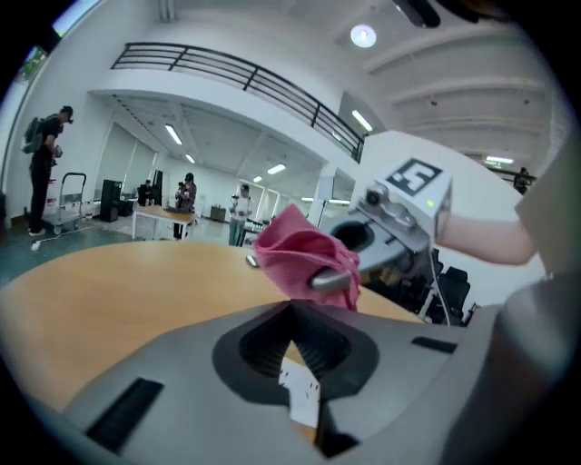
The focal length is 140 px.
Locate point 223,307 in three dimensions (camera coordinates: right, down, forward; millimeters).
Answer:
(-117, 134, 212)

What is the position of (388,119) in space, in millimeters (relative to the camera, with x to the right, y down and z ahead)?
(3672, -4223, 3571)

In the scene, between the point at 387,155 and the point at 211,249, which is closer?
the point at 211,249

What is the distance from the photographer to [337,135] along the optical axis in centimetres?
295.2

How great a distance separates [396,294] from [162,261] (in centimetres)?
188.1

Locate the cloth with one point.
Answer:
(301, 257)

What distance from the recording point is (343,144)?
3010 mm

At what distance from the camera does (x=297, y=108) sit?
2.339 meters

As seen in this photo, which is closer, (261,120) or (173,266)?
(173,266)

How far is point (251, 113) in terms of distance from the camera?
1.848 metres

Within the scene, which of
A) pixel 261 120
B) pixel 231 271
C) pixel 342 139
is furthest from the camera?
pixel 342 139

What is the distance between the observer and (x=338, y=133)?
9.408 feet

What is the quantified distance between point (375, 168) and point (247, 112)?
3.016 m

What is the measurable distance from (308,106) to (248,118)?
59.38 inches

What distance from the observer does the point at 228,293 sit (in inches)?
10.11

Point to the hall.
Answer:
(186, 195)

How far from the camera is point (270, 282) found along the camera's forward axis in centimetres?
36.4

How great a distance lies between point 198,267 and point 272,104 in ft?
9.508

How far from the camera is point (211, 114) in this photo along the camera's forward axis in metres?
2.058
